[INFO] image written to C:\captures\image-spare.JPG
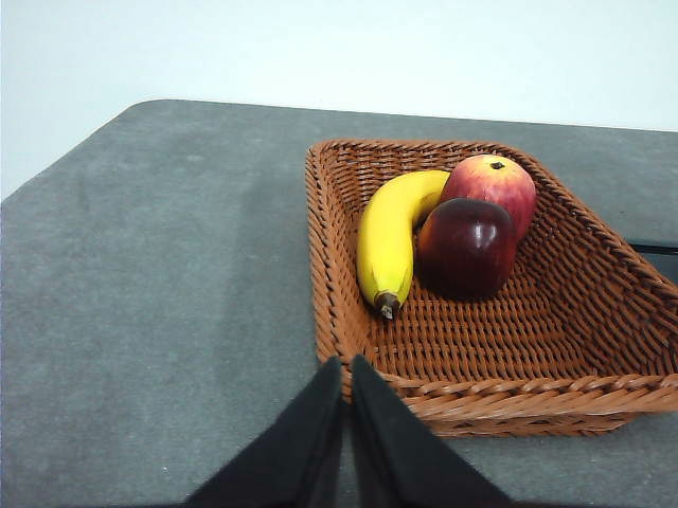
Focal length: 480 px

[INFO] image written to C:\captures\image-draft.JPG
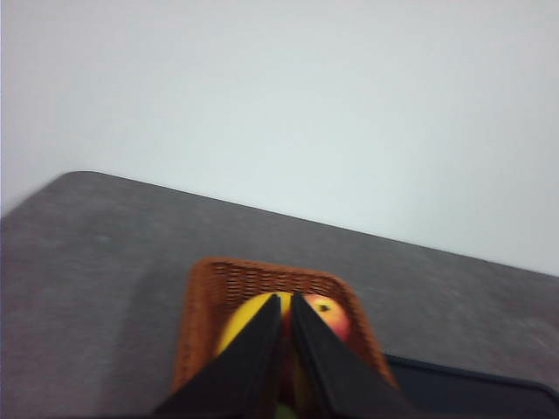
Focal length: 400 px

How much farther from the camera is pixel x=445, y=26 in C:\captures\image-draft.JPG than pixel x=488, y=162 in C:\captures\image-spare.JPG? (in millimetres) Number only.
283

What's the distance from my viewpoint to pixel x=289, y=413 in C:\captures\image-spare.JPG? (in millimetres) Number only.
92

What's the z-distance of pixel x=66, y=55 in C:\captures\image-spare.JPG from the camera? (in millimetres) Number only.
657

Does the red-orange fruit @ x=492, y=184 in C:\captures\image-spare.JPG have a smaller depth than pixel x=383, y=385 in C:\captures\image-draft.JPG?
no

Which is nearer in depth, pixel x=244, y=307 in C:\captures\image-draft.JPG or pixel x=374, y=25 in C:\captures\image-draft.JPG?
pixel x=244, y=307 in C:\captures\image-draft.JPG

